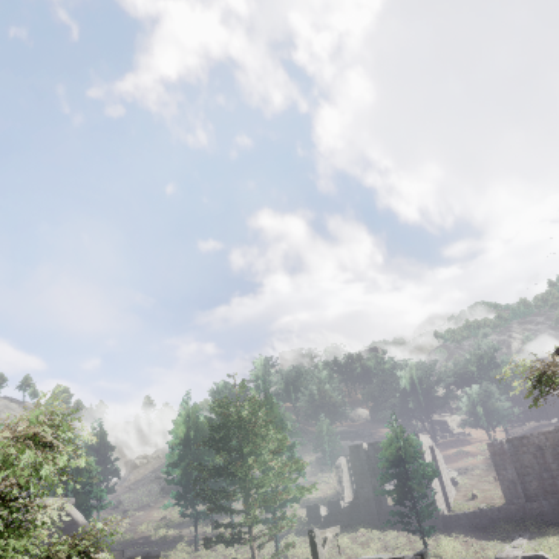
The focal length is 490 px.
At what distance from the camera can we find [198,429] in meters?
42.6

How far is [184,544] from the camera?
41.9 m

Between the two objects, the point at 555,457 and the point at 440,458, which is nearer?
the point at 555,457

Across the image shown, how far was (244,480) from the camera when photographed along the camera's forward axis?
25.3m

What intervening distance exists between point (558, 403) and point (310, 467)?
133ft

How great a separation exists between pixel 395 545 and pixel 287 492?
11361mm

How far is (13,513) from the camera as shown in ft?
15.3

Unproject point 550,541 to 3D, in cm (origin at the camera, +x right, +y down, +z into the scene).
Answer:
(1631, 1587, 3069)

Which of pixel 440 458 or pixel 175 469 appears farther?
pixel 440 458

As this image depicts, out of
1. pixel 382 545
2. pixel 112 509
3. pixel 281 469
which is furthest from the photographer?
pixel 112 509

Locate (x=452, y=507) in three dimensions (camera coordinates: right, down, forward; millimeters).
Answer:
(14362, 19119, 42075)

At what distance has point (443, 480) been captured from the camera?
4286 centimetres

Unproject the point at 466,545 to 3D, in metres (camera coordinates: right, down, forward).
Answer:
(11.83, 17.02, 32.21)

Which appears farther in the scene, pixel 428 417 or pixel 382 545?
pixel 428 417

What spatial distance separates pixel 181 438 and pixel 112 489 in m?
27.2

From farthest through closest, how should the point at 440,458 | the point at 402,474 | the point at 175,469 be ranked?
the point at 440,458 → the point at 175,469 → the point at 402,474

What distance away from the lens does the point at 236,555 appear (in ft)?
121

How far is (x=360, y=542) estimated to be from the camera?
3478cm

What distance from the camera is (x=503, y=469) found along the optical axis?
122 feet

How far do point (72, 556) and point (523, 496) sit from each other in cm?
3780

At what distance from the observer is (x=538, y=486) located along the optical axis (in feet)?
118

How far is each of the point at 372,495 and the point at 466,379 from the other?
44764 mm

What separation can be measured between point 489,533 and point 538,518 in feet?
12.0
